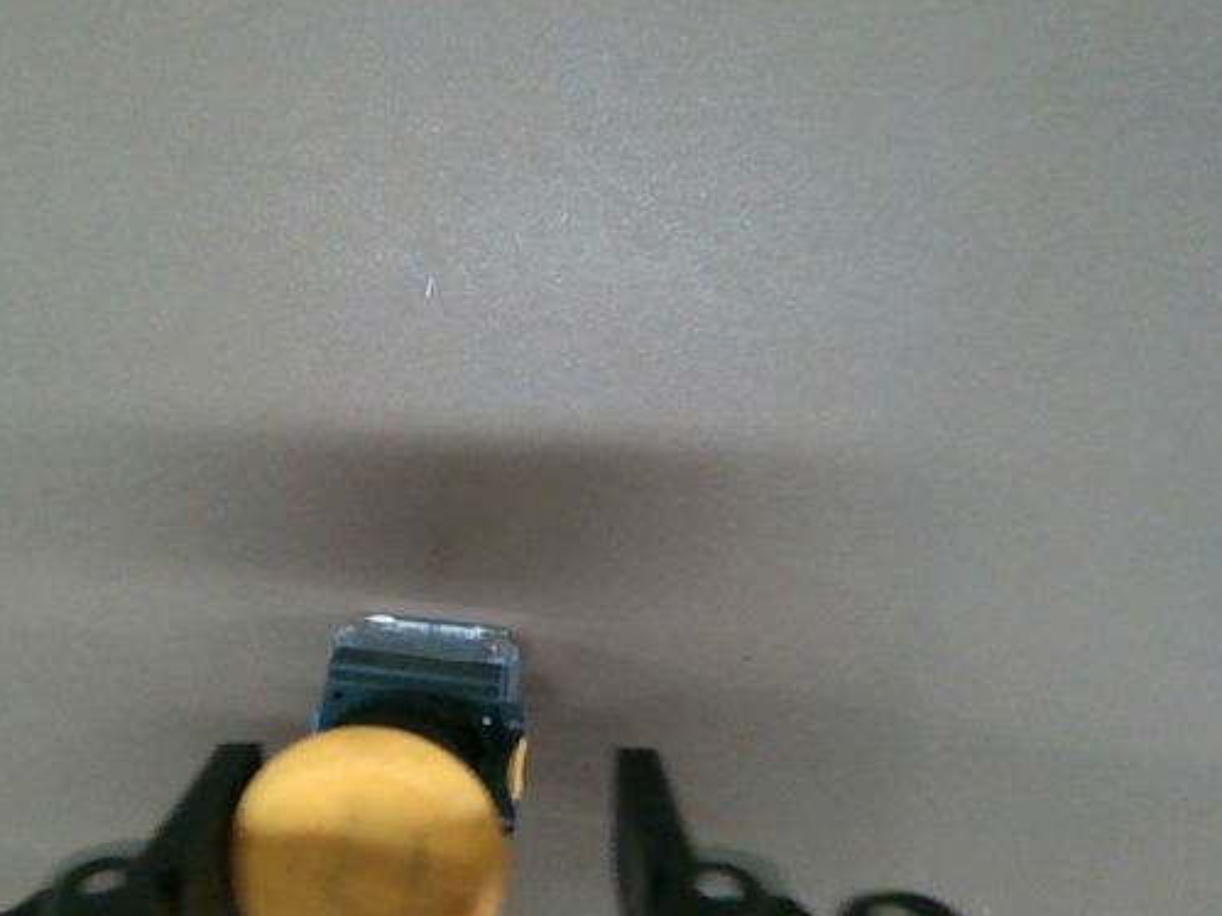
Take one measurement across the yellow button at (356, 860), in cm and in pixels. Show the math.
Physical span: about 3.7 cm
Endpoints: (233, 860), (505, 860)
Span in pixels = 505 - 233 = 272 px
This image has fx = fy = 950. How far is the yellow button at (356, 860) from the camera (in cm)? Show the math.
Distance from the camera = focal length * physical span / span in pixels = 950 * 3.7 / 272 = 12.9 cm
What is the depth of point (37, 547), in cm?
20.7
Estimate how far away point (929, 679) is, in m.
0.203
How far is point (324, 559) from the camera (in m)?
0.205
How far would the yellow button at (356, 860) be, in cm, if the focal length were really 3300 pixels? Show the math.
Distance from the camera = focal length * physical span / span in pixels = 3300 * 3.7 / 272 = 44.9 cm
